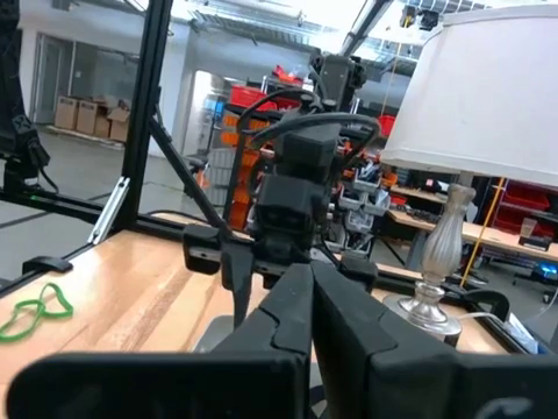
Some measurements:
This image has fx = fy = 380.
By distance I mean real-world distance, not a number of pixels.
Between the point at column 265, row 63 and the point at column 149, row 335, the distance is 500.6 cm.
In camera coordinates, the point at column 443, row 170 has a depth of 52.1 cm.
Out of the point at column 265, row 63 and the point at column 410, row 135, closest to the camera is the point at column 410, row 135.
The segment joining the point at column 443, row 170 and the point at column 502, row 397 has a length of 53.2 cm.
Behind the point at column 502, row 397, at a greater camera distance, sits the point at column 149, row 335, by 39.5 cm.
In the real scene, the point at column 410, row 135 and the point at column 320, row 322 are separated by 48.0 cm, point to point.
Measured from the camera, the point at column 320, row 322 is 8.6 cm away.
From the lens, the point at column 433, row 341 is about 6.2 cm away.
